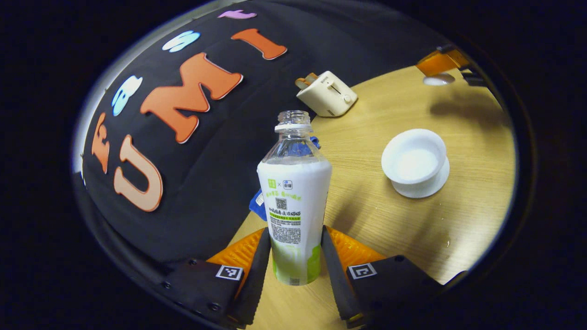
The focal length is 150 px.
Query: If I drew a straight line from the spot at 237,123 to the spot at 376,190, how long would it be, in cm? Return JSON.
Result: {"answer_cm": 49.6}
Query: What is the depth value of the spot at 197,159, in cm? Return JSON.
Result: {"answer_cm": 45.9}
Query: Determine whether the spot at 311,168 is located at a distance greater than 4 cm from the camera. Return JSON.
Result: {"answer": true}
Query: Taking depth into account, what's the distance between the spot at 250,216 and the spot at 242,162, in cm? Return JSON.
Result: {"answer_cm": 24.7}
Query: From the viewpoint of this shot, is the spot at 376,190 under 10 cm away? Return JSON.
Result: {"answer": false}
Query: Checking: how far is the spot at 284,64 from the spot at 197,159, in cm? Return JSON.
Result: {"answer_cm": 53.7}
